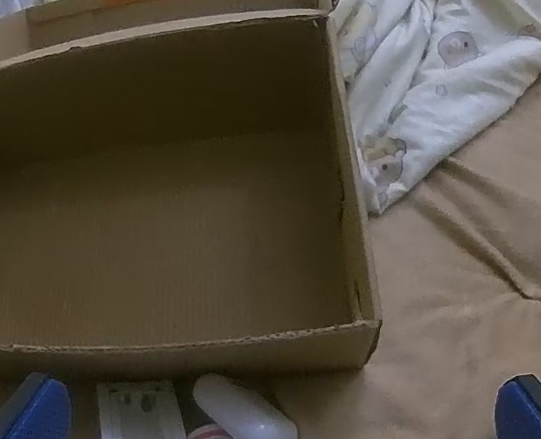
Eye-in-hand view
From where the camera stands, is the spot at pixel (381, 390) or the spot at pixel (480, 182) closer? spot at pixel (381, 390)
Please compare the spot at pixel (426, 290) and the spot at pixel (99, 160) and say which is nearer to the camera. spot at pixel (426, 290)
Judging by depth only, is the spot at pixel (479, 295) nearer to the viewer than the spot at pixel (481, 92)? yes
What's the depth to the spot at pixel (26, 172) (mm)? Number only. 378
